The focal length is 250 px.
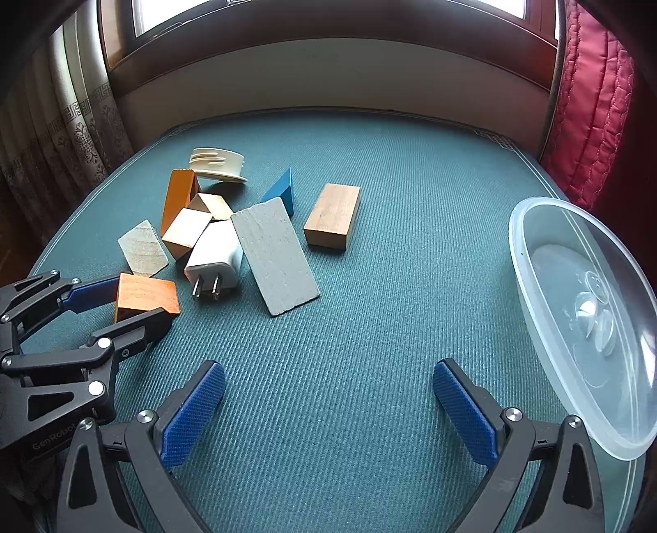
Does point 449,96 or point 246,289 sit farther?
point 449,96

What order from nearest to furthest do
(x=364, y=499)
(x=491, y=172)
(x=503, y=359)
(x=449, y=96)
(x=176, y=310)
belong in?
(x=364, y=499) → (x=503, y=359) → (x=176, y=310) → (x=491, y=172) → (x=449, y=96)

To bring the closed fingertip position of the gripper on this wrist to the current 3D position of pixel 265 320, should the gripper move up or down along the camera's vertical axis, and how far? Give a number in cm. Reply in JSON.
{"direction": "up", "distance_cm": 1.9}

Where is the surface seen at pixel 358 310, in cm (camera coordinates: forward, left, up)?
(13.5, -1.5, -1.2)

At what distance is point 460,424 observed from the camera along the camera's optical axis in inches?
3.13

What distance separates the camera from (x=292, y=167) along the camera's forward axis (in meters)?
0.236

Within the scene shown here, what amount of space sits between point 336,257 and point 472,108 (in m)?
0.454

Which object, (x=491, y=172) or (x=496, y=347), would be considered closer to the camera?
(x=496, y=347)

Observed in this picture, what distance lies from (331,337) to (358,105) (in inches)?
18.12

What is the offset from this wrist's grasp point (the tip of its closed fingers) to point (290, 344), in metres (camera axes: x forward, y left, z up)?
(-0.005, 0.021, 0.008)

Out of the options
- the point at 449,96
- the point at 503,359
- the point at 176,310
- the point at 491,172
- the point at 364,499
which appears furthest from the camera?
the point at 449,96

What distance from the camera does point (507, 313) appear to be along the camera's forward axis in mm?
129

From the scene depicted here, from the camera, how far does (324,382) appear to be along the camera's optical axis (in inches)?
4.40

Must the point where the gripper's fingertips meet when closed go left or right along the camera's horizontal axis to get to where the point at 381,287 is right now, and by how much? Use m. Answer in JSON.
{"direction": "right", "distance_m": 0.028}

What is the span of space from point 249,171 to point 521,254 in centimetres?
25.1

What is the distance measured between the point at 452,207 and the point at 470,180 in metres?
0.072

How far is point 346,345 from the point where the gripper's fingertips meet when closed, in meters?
0.012

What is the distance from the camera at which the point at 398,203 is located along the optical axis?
7.59 inches

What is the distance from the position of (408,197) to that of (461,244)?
6.3 centimetres

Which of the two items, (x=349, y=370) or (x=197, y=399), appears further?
(x=349, y=370)

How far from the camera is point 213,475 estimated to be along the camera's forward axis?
0.272 ft

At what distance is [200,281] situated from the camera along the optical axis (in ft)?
0.440

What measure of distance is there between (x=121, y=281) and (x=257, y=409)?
0.358ft

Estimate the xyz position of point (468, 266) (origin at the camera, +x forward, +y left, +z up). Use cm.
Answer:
(15.2, -9.2, 1.4)

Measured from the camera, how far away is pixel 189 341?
125mm

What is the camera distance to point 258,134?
0.310m

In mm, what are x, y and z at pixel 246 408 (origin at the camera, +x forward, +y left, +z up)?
(104, 39, -56)
